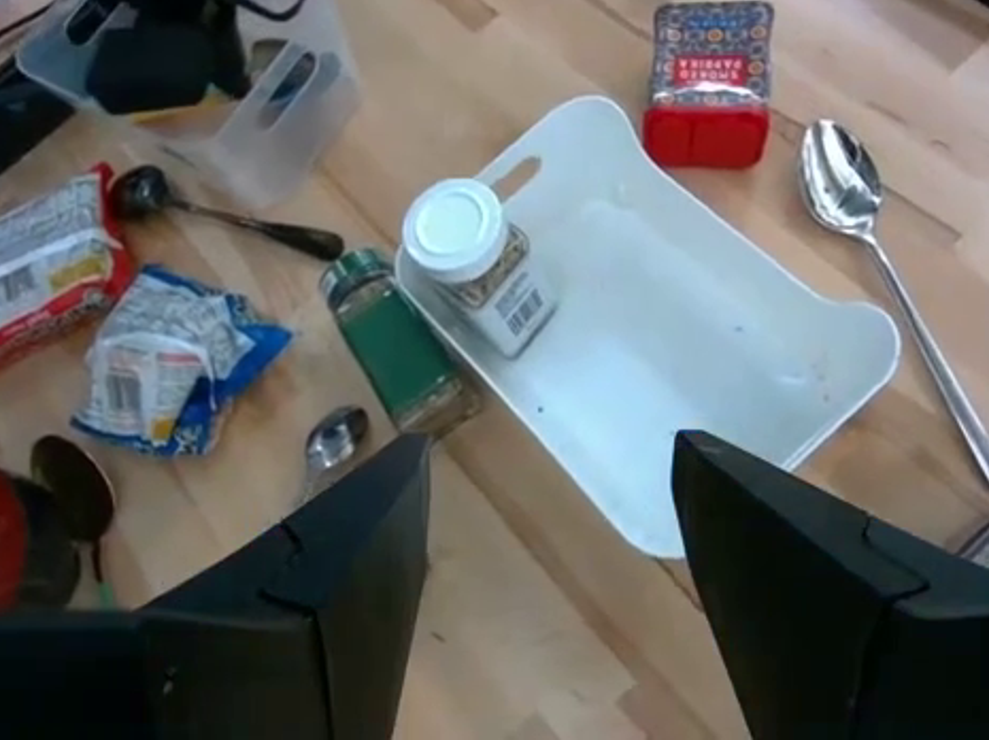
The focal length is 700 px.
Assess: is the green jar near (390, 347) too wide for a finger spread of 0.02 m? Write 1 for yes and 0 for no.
1
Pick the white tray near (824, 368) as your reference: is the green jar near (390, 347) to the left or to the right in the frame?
Left
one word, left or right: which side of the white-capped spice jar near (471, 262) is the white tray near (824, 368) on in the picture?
Right
